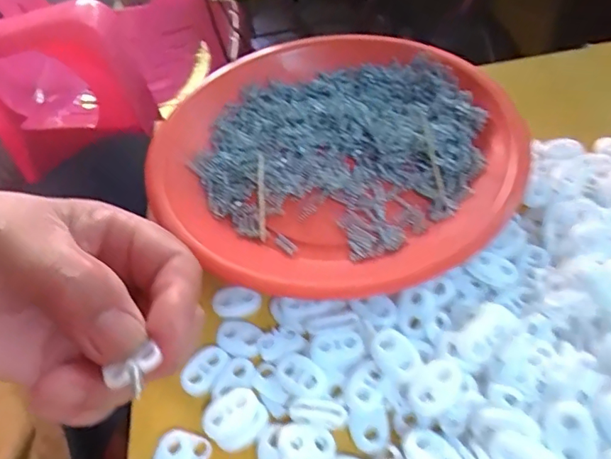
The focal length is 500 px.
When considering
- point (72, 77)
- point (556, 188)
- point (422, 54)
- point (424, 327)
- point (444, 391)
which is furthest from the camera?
point (72, 77)

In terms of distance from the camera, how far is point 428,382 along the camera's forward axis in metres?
0.181

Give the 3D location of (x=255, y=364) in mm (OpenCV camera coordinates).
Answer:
(-21, 57, 208)

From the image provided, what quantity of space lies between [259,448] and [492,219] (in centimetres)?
14.4

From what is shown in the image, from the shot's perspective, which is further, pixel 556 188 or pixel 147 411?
pixel 556 188

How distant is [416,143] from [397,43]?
0.272 feet

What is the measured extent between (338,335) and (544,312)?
0.081m

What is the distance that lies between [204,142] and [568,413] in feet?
0.740

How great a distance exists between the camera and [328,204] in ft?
0.860

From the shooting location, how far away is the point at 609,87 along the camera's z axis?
41.9 centimetres

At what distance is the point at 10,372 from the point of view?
0.191 m

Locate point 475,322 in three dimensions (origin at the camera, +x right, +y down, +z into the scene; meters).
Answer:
(0.065, 0.036, 0.191)

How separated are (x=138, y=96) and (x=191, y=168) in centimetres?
38.0

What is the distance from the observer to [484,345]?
18.4 cm

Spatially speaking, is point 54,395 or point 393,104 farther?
point 393,104

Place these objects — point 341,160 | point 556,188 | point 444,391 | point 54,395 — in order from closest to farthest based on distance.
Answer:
point 54,395
point 444,391
point 556,188
point 341,160

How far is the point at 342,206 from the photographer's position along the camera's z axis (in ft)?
0.852

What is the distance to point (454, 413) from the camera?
0.580 feet

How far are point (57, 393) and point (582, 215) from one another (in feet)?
0.721

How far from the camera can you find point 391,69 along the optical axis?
0.313m

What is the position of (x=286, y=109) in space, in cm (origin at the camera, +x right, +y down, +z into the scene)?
(-1.2, -7.4, 30.5)

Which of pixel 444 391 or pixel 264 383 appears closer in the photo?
pixel 444 391

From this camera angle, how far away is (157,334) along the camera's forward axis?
0.518 ft
